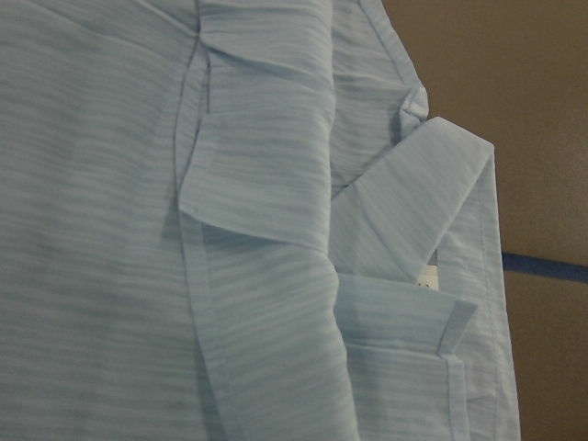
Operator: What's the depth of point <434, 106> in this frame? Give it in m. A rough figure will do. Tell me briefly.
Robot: Roughly 0.25 m from the viewpoint.
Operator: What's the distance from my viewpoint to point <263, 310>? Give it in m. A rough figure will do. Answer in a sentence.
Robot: The depth is 0.17 m.
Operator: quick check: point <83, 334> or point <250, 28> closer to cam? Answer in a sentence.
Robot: The nearer one is point <83, 334>.
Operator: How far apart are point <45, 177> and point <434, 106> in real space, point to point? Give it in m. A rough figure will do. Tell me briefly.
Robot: Around 0.20 m.
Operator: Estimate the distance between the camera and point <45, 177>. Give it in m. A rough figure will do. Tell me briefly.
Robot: 0.16 m.
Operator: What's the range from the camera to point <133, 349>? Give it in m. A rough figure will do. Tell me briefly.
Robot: Roughly 0.15 m.
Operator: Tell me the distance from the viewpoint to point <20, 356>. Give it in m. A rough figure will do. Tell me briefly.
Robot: 0.14 m, roughly.
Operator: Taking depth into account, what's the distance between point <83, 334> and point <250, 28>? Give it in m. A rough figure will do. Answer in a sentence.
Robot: It's about 0.16 m.
